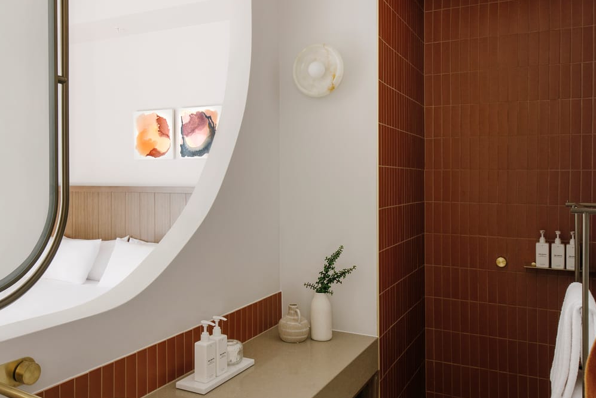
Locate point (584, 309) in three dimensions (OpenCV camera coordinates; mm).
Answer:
(713, 273, 1532)

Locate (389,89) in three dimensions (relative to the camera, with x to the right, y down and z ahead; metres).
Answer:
(0.38, -0.47, 2.51)

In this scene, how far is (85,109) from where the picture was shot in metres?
4.15

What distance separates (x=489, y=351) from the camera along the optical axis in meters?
3.13

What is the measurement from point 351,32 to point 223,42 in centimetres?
144

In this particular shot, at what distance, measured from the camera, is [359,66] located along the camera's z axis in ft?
7.83

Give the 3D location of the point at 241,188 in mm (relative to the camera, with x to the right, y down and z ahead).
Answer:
(-227, -42, 2256)

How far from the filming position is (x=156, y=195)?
3.76 metres

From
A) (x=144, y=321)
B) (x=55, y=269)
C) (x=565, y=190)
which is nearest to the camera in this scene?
(x=144, y=321)

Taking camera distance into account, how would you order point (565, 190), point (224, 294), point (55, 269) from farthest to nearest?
point (55, 269)
point (565, 190)
point (224, 294)

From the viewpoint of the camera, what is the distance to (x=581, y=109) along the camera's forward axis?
2891mm

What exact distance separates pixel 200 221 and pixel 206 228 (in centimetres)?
5

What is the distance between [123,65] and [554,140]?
110 inches

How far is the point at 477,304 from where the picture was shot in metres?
3.15

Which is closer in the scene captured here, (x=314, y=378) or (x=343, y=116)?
(x=314, y=378)

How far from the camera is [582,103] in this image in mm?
2886

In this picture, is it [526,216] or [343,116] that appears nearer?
[343,116]

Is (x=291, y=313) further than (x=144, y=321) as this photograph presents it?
Yes

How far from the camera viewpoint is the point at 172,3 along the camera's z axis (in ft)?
11.9

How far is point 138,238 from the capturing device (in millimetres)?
3815

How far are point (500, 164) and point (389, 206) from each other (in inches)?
33.7

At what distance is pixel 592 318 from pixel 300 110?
1317 mm

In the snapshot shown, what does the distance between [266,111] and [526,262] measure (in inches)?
61.7
